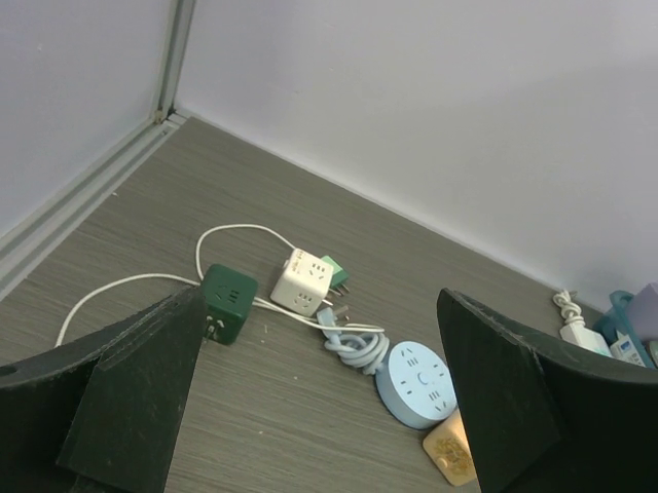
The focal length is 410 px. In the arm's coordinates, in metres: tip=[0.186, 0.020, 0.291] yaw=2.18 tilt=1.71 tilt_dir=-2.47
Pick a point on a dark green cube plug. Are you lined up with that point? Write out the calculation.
Dark green cube plug: pixel (229, 290)
Where the gripper would land if lowered straight down: below the picture
Offset right in the picture ≈ -0.007 m
Offset up in the picture ≈ 0.183 m
Picture right, in the arm's axes = (cos(yaw), sin(yaw)) = (cos(2.18), sin(2.18)) = (-0.572, 0.820)
Picture up, in the arm's axes = (-sin(yaw), cos(yaw)) = (-0.820, -0.572)
Move = offset right * picture right + offset up * picture up = -0.007 * (-0.572, 0.820) + 0.183 * (-0.820, -0.572) = (-0.146, -0.110) m
New position = tip + move = (0.186, 0.020) + (-0.146, -0.110) = (0.040, -0.090) m
Length of the move = sqrt((-0.146)^2 + (-0.110)^2) = 0.183 m
Lined up (within 0.02 m)? 0.183 >= 0.02, so no
